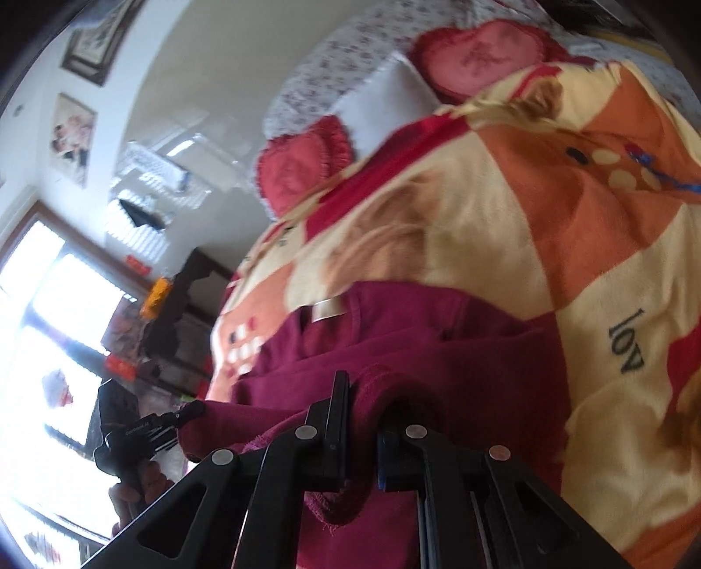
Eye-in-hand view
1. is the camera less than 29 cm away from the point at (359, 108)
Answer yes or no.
No
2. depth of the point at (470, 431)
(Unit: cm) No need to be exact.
Roughly 13 cm
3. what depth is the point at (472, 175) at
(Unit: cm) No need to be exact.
Roughly 22 cm
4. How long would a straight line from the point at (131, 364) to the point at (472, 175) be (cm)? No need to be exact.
Roughly 238 cm
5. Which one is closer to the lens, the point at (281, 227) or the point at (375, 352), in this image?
The point at (375, 352)
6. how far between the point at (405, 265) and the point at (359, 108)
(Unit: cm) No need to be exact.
Roughly 64 cm
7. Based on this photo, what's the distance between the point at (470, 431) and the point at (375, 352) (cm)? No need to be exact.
Roughly 11 cm
